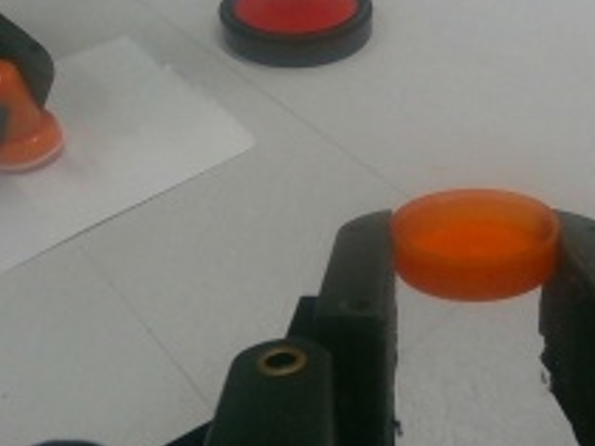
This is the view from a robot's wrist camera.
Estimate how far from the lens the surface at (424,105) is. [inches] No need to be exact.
10 inches.
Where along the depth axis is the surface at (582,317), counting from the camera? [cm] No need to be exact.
8 centimetres.
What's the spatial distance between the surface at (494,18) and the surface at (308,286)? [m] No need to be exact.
0.18 metres.
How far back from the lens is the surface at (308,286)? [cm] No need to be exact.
19 centimetres.
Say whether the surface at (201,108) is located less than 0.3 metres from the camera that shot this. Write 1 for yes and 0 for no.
1
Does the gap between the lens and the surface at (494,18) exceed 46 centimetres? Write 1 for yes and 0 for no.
0
